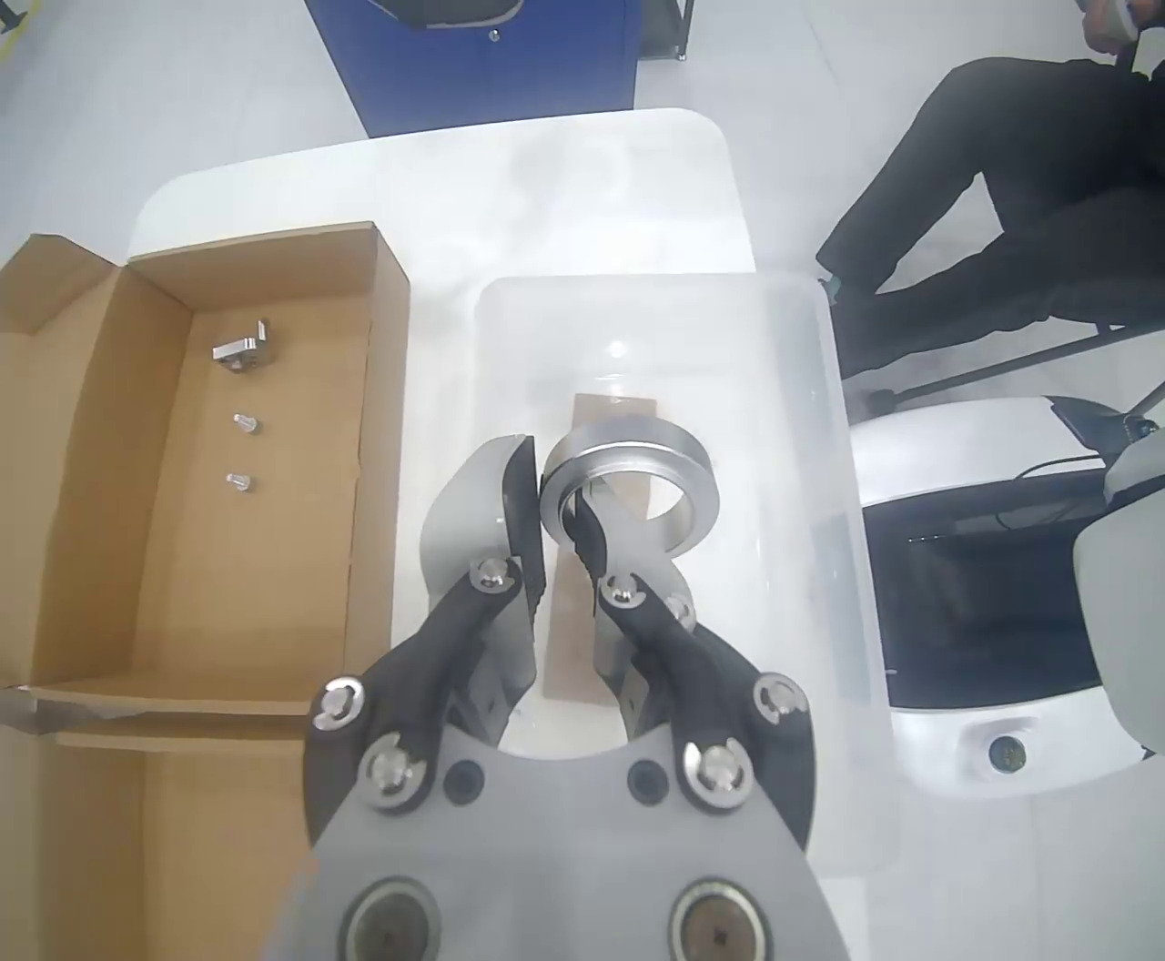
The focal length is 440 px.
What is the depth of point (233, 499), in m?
0.326
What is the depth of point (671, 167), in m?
0.385
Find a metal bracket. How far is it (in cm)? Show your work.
Pixel: (244, 347)
Endpoints: (222, 365), (268, 337)
Size in pixels = sqrt((268 - 222)**2 + (365 - 337)**2) = 54 px
Physical size ~ 4.3 cm
Depth = focal length * physical size / size in pixels = 440 * 4.3 / 54 = 35.0 cm
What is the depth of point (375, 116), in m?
0.961
